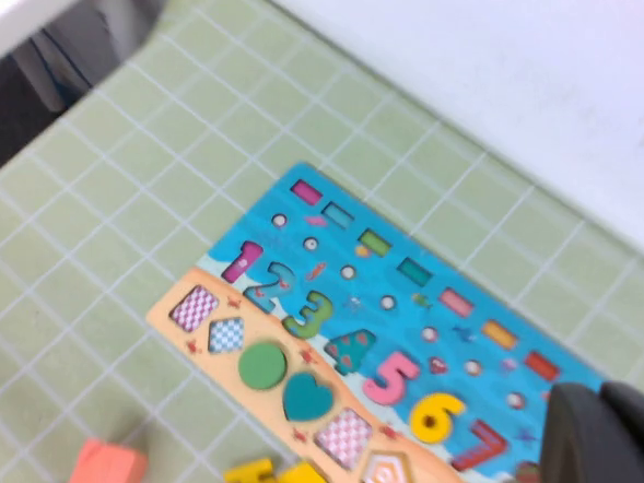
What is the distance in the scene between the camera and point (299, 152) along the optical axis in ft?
1.91

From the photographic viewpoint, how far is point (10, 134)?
57.48 inches

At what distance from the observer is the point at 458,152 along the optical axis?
0.58 metres

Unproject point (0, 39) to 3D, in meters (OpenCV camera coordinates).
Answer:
(-0.284, -0.179, 0.591)

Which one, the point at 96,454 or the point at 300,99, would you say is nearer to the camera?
the point at 96,454

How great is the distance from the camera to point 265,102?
603 millimetres

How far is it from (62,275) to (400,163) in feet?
0.97

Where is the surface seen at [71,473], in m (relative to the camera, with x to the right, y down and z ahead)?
(-0.176, 0.164, 0.469)

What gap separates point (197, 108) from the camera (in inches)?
23.66

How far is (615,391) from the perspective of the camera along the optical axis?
10.7 cm

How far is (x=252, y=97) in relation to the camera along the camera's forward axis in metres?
0.60

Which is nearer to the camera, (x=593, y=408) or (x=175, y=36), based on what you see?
(x=593, y=408)

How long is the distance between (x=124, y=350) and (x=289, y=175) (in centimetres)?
19.6

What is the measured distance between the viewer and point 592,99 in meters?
0.46

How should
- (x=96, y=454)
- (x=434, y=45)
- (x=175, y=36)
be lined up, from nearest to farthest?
(x=96, y=454) < (x=434, y=45) < (x=175, y=36)

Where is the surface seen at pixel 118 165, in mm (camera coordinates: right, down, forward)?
(-176, -66, 576)

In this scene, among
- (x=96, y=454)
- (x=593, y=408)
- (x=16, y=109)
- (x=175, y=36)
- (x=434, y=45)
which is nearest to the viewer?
(x=593, y=408)

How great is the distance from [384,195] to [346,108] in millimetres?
95

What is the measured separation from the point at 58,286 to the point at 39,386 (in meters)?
0.08

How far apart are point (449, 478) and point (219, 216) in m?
0.27

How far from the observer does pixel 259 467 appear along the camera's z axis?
0.46 metres

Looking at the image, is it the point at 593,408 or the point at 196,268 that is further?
the point at 196,268

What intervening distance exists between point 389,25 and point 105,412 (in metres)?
0.38
